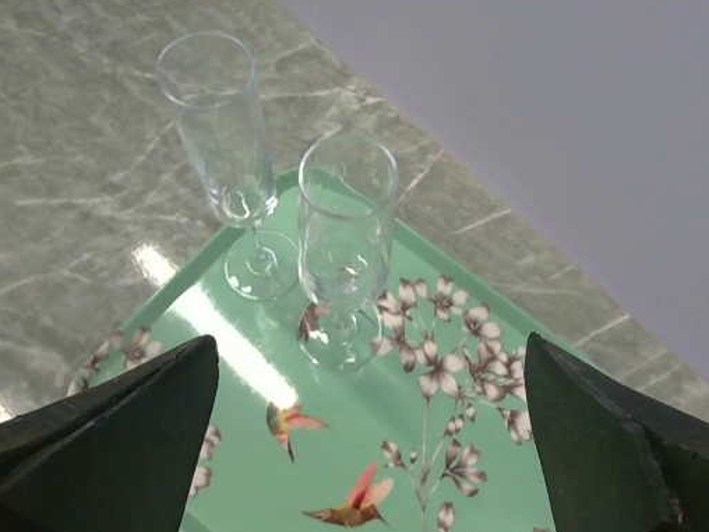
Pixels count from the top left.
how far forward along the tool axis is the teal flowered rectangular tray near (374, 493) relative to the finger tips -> About 2.7 in.
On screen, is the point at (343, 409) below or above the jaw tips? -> Below.
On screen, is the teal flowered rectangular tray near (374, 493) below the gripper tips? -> Yes.
